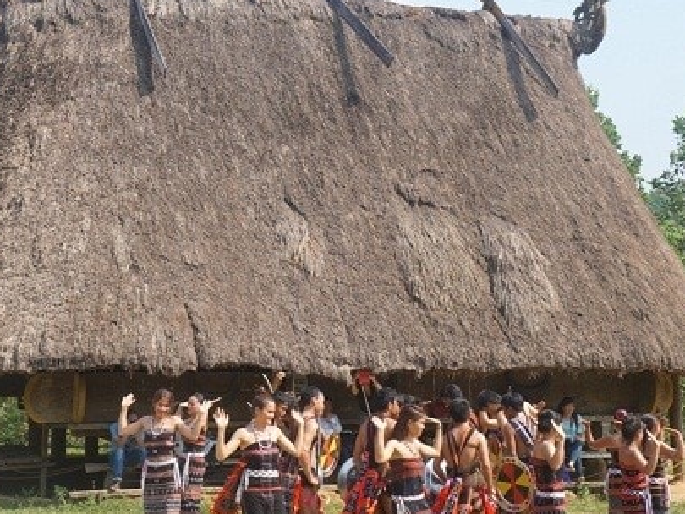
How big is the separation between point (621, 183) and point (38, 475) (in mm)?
8696

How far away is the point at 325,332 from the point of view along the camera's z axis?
14379 mm

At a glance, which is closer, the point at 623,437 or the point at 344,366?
the point at 623,437

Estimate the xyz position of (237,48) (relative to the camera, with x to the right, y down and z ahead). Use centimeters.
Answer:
(-136, -271, 1684)

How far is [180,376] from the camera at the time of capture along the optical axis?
1448 cm

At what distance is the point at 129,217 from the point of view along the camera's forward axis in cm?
1444

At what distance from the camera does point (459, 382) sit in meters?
16.0

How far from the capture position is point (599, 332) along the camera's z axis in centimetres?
1556

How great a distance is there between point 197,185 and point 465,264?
3359 mm

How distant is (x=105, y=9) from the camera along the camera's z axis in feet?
54.2

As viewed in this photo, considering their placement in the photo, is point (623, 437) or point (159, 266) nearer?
point (623, 437)

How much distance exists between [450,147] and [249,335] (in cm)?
441

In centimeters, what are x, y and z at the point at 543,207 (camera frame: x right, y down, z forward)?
(257, -64, 1674)

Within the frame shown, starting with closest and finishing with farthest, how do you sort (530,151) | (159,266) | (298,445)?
1. (298,445)
2. (159,266)
3. (530,151)

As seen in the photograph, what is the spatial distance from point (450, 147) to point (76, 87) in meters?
4.85

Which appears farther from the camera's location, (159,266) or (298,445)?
(159,266)

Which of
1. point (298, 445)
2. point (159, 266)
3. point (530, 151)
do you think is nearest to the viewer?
point (298, 445)

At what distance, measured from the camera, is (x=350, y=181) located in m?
16.0

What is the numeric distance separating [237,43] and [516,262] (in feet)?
15.2

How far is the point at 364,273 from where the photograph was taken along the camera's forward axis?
595 inches

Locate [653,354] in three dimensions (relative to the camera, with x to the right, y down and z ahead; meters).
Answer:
(3.69, 1.15, 15.57)

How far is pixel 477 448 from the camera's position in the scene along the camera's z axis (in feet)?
31.8

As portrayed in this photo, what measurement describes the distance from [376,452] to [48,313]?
566cm
